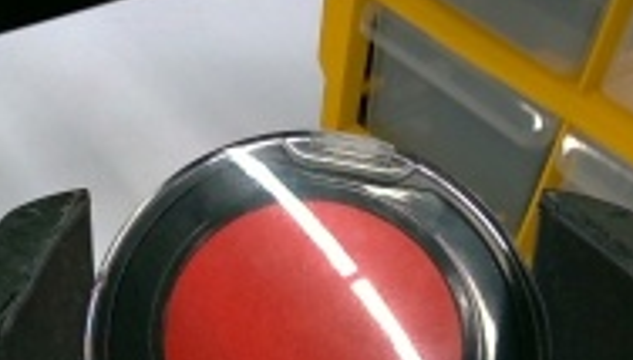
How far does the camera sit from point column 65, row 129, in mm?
~429 millimetres
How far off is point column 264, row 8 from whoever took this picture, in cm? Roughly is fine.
~55 centimetres
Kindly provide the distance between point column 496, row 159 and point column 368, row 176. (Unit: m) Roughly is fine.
~0.25 metres
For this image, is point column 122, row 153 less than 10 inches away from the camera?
no
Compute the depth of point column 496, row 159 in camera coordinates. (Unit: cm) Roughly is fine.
~33 centimetres
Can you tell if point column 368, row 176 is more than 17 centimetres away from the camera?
no
